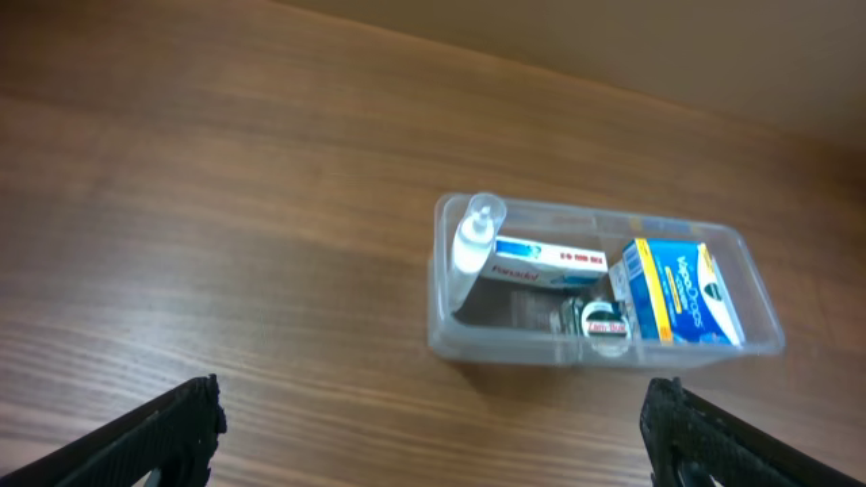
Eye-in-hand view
The TCP must translate sideways to align with the container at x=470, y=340, by 0.03 m right.
The distance from the fingertips to the bottle is 0.25 m.
The approach depth from the fingertips to the container is about 0.21 m.
